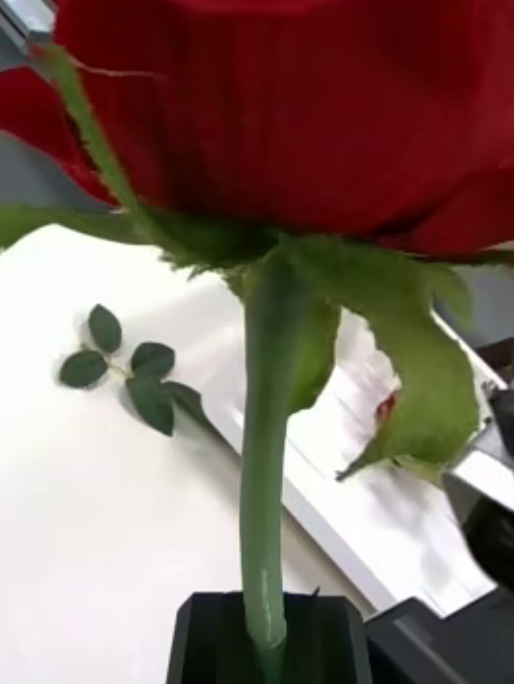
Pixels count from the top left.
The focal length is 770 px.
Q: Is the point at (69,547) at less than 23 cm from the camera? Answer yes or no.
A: no
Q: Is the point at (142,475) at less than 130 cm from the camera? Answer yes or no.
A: yes
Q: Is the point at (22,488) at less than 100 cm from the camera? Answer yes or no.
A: yes
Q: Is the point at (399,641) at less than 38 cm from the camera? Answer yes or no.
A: yes
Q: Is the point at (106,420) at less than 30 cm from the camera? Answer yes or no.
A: no
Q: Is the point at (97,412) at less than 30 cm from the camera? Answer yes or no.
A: no
